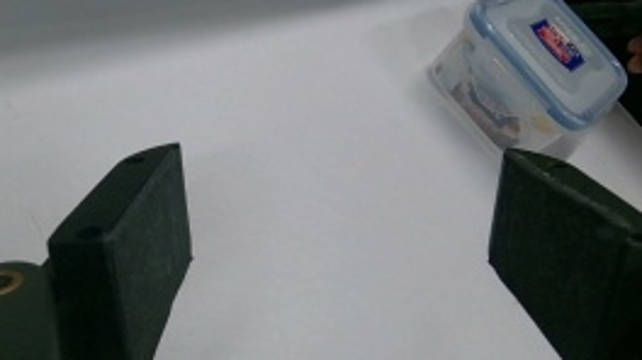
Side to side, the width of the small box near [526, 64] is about 88 mm.
